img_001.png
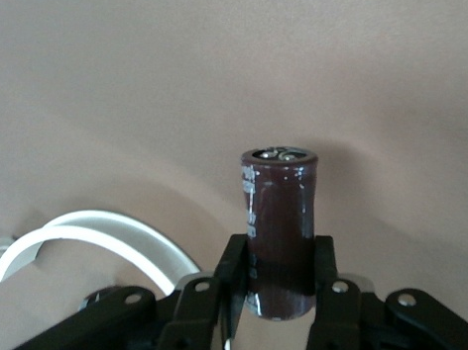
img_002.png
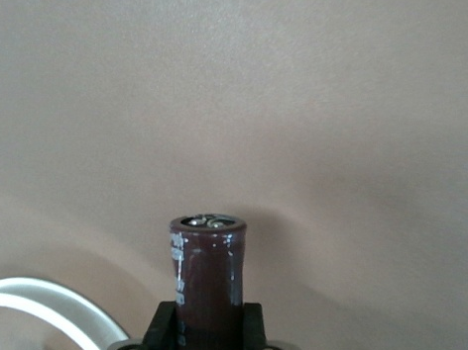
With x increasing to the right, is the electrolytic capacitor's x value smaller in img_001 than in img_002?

No

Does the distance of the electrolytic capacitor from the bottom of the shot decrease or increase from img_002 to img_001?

Increase

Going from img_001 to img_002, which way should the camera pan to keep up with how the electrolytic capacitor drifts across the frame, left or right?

Left

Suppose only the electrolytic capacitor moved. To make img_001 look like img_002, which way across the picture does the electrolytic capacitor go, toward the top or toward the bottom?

Toward the bottom

